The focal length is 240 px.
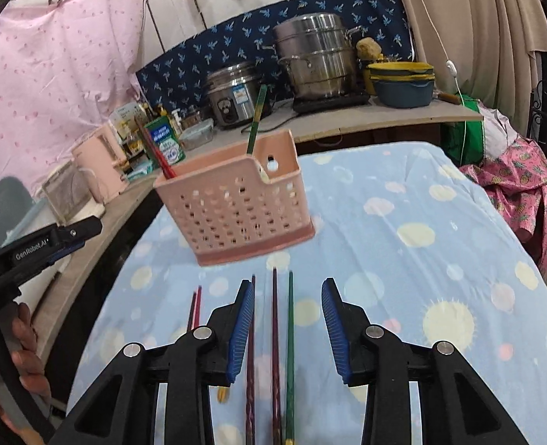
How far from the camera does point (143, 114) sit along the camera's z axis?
1137 mm

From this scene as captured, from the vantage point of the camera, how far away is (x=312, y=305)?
257mm

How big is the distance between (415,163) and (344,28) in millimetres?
586

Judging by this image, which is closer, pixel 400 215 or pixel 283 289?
pixel 283 289

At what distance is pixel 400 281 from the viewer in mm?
240

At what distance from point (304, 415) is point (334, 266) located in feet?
0.590

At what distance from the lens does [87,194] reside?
67.7 cm

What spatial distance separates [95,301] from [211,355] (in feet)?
2.586

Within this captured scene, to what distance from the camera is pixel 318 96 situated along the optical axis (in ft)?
2.509

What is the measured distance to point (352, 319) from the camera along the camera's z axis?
0.274 feet

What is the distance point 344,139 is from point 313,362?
67.8 cm

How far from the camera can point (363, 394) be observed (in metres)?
0.163

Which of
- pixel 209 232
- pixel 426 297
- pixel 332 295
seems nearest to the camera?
pixel 332 295

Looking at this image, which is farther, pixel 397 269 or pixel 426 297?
pixel 397 269

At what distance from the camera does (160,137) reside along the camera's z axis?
73.2 centimetres

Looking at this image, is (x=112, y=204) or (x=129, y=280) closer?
(x=129, y=280)

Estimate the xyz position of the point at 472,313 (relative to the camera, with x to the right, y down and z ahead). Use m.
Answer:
(0.207, 0.095, 0.175)

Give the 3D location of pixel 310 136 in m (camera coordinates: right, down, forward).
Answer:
(0.101, -0.238, 0.632)

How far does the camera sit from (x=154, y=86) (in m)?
1.095

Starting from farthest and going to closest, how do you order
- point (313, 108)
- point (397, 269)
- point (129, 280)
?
point (313, 108) > point (129, 280) > point (397, 269)

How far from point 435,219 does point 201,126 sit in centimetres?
89.8

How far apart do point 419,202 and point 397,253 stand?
0.117 meters

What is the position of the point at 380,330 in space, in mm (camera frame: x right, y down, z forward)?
(37, 37, 72)
